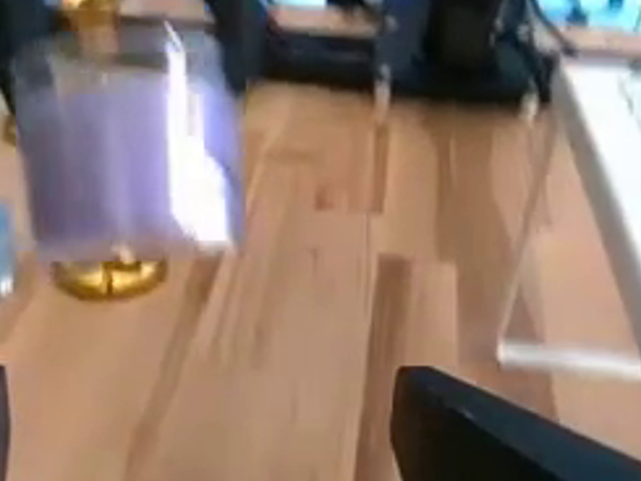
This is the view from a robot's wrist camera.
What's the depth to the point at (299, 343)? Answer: 44.7cm
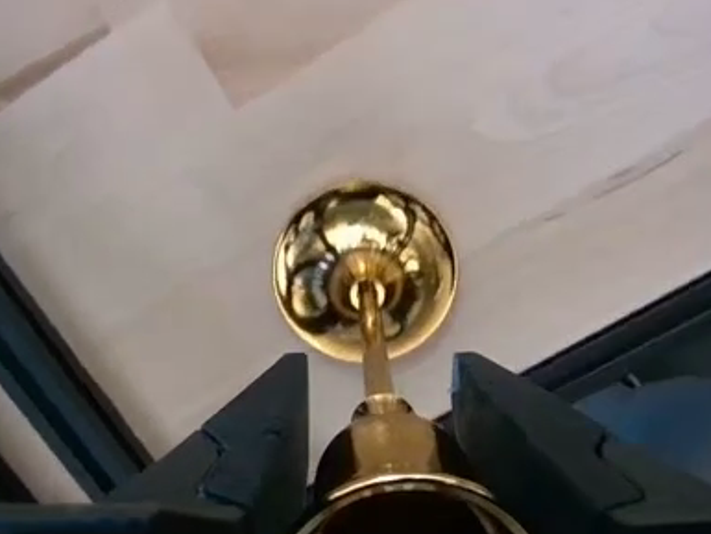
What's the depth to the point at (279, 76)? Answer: 20.2cm
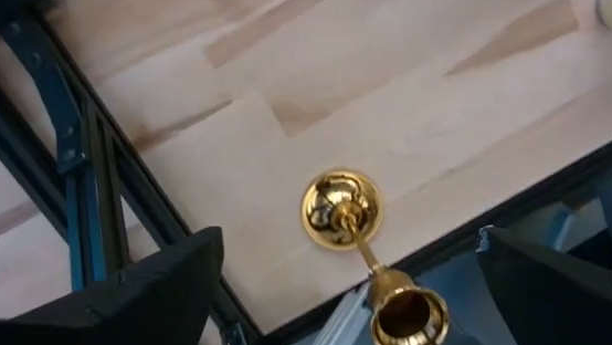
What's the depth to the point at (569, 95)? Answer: 29.4cm
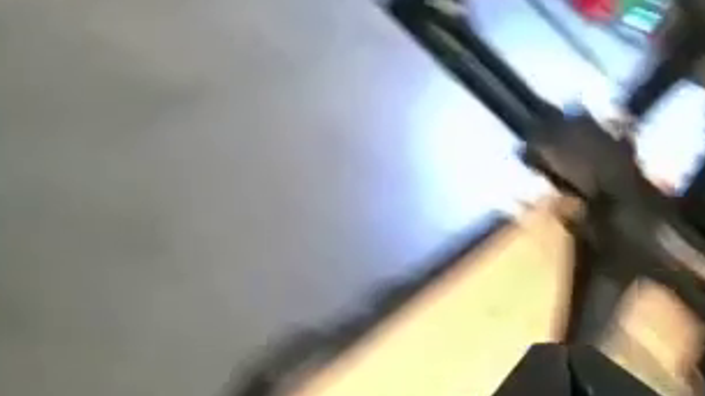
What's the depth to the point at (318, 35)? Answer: 231.4cm
